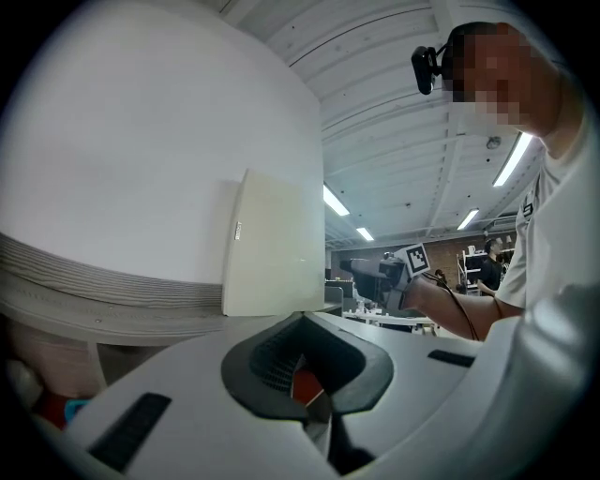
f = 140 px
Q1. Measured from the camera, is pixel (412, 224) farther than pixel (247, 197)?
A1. Yes.

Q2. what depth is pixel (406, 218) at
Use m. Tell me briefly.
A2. I'd say 3.35 meters.

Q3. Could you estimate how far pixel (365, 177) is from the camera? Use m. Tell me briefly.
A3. Roughly 2.13 meters from the viewpoint.

